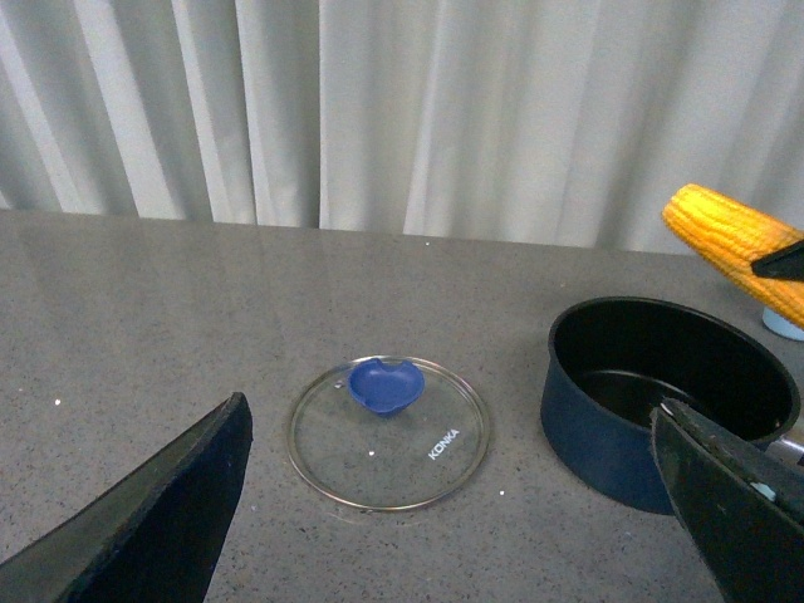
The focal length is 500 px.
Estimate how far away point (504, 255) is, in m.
0.698
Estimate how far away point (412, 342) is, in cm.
52.5
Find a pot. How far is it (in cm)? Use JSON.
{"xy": [626, 354], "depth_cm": 46.6}
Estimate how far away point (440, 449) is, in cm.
40.2
